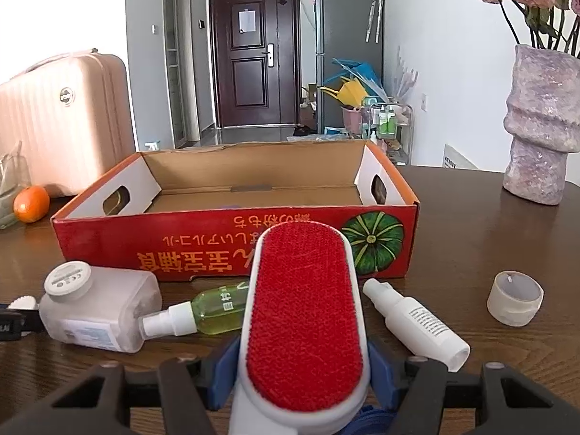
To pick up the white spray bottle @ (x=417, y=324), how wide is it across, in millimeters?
29 mm

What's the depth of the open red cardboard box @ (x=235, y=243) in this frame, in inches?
11.2 in

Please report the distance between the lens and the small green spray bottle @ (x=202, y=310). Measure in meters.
0.236 m

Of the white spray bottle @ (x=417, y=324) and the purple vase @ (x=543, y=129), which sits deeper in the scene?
the purple vase

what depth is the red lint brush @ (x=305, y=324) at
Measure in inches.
5.3 in

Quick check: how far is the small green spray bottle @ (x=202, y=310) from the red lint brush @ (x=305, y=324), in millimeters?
124 mm

